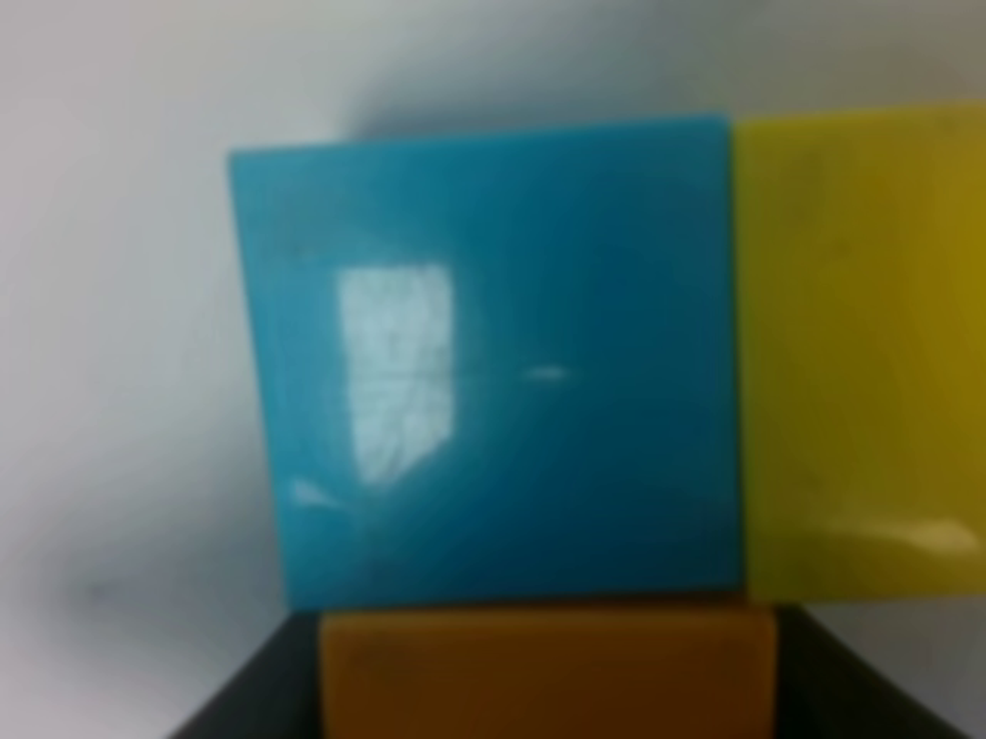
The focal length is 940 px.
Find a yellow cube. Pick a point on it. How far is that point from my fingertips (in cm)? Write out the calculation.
Where the fingertips would meet: pixel (515, 604), depth ≈ 12.0 cm
Yellow cube: pixel (863, 354), depth ≈ 8.5 cm
Forward = object depth − fingertip depth = 8.5 − 12.0 = -3.5 cm
Right of the fingertips ≈ 3.0 cm
Down from the fingertips ≈ -3.1 cm
Straight-line distance = √(forward² + right² + down²) = √((-3.5)² + 3.0² + (-3.1)²) = 5.6 cm
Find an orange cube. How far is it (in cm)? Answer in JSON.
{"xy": [547, 670], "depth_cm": 8.9}
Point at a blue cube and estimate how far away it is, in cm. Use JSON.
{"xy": [493, 364], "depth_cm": 8.5}
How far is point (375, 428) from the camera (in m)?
0.086
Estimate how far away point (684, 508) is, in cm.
8.7
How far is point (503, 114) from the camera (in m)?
0.124
